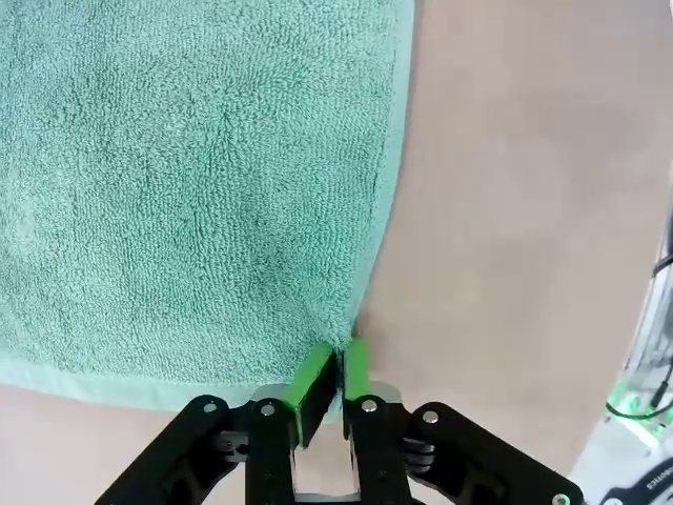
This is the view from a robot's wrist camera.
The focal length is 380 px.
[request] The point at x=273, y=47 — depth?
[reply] About 4.8 in from the camera.
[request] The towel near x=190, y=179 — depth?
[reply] About 5.0 in from the camera.
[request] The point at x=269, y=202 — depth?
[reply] About 5.4 in from the camera.
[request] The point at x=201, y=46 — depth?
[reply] About 4.7 in from the camera.
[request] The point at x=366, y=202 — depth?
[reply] About 5.5 in from the camera.
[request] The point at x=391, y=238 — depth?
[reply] About 5.7 in from the camera.
